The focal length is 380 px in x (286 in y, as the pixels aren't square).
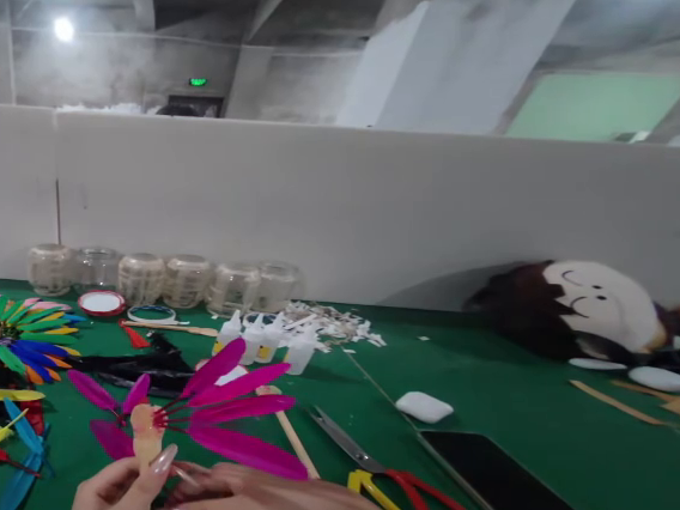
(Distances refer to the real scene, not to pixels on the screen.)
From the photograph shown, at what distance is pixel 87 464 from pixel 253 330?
305mm

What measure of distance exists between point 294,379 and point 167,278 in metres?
0.30

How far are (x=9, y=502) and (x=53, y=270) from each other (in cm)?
50.1

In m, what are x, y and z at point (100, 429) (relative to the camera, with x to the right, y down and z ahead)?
(-0.157, 0.175, 0.231)

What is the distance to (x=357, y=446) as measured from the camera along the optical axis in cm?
42.4

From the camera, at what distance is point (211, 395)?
0.762 ft

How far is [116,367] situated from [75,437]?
13.9 centimetres

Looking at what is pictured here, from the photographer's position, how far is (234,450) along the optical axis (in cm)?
20.9

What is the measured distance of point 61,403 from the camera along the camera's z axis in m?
0.31

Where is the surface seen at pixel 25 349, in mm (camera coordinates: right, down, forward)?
(-360, 151, 362)

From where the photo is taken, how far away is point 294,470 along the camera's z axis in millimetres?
193

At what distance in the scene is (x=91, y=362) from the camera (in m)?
0.40

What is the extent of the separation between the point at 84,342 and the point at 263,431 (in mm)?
277

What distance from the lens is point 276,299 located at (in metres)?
0.75

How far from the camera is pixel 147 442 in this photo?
0.740 ft

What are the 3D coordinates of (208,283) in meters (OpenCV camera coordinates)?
(-0.194, 0.055, 0.656)

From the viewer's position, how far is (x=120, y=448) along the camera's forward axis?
0.23m
